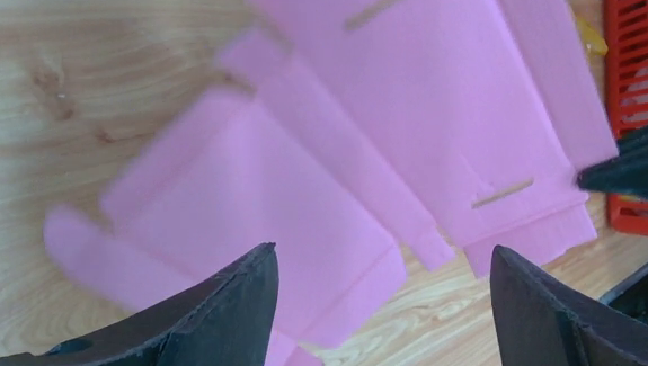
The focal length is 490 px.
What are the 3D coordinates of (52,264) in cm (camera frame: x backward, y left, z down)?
(-25.7, 13.3, 4.0)

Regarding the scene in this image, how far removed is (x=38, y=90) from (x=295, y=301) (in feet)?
0.542

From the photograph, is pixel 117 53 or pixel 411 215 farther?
pixel 117 53

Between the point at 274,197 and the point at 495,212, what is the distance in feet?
0.381

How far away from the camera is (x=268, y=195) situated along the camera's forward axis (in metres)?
0.241

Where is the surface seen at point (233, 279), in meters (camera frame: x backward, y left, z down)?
(-0.112, 0.020, 0.022)

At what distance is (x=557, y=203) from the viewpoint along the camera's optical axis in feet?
0.802

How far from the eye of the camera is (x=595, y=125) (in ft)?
0.689

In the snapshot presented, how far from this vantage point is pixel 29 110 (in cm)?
25.7

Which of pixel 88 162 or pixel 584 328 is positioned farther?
pixel 88 162

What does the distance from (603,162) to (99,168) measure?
0.257 m

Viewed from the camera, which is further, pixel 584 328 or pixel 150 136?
pixel 150 136

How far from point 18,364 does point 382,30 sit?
0.518 feet

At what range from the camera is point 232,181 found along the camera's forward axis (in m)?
0.239

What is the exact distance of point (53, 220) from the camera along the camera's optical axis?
10.17 inches

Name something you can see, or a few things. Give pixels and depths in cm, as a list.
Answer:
- pink sheet (408, 91): 20.5 cm

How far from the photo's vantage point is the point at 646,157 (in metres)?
0.211

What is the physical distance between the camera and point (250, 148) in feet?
0.765
